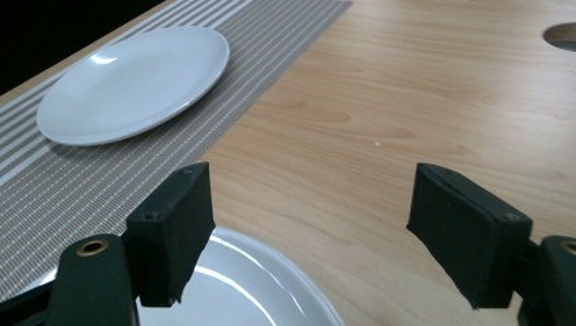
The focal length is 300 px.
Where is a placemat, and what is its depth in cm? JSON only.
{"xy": [72, 188], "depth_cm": 23.7}
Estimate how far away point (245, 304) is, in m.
0.137
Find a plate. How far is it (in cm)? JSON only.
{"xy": [139, 82], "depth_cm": 32.9}
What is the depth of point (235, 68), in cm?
31.4
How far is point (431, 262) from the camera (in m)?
0.151
